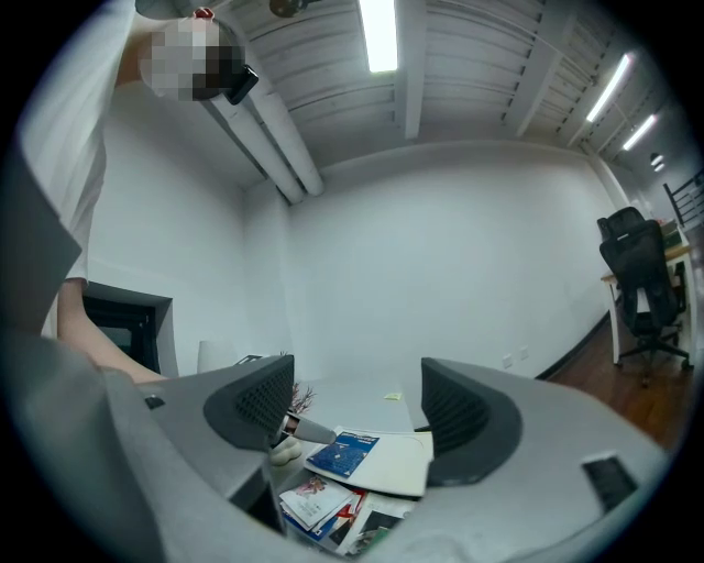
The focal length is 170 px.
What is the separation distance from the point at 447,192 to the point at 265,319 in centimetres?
184.5

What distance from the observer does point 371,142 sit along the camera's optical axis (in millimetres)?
1423

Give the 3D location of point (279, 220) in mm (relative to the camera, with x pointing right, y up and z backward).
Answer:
(-661, 528, -1354)

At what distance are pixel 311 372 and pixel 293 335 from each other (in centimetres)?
34.3

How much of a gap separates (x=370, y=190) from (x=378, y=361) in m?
1.443

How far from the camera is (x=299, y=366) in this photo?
1054 mm

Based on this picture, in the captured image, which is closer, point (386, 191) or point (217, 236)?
point (217, 236)

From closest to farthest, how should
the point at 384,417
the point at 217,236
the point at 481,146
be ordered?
the point at 384,417 < the point at 217,236 < the point at 481,146

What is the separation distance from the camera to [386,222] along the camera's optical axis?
1.323 meters

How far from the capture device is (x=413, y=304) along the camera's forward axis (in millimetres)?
1159

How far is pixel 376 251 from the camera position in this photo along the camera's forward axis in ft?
4.243

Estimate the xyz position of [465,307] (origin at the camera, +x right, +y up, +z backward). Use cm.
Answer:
(81.5, -20.2, -107.3)

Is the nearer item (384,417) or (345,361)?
(384,417)

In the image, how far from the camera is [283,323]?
110.8cm

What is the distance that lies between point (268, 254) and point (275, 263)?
11.3cm

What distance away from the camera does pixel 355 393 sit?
661 millimetres

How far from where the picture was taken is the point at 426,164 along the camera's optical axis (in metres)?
1.362

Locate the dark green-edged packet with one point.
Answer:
[374,537]
